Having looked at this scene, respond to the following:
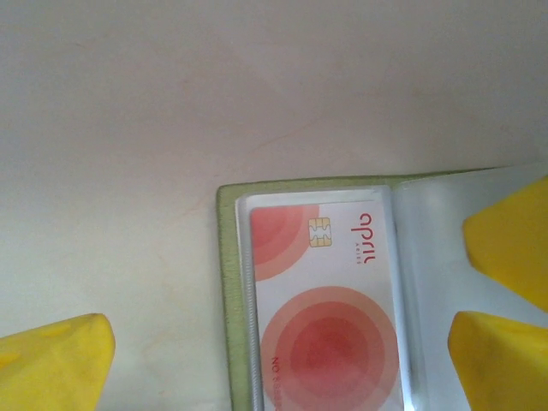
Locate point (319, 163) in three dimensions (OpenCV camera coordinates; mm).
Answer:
(20, -18, 150)

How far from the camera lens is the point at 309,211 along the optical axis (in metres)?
0.139

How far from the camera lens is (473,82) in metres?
0.158

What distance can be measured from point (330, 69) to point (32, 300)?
163mm

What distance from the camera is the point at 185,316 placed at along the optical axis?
0.141 meters

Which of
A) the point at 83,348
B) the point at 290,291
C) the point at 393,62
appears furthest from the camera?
the point at 393,62

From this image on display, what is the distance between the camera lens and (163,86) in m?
0.150

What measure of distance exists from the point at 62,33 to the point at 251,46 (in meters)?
0.085

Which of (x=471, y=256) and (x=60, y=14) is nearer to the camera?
(x=471, y=256)

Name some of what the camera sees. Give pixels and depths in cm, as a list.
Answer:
- white credit card (330, 325): 13.6 cm
- olive-green card holder (224, 283): 14.2 cm

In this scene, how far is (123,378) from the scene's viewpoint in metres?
0.137

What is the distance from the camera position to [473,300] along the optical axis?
135 mm

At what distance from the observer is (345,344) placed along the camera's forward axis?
0.444 ft

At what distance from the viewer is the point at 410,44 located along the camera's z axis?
6.23 inches

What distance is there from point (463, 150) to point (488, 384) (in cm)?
10.9

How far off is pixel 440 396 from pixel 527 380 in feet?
0.273

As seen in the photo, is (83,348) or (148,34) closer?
(83,348)

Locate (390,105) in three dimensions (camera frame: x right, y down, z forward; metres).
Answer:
(0.053, -0.046, 0.155)
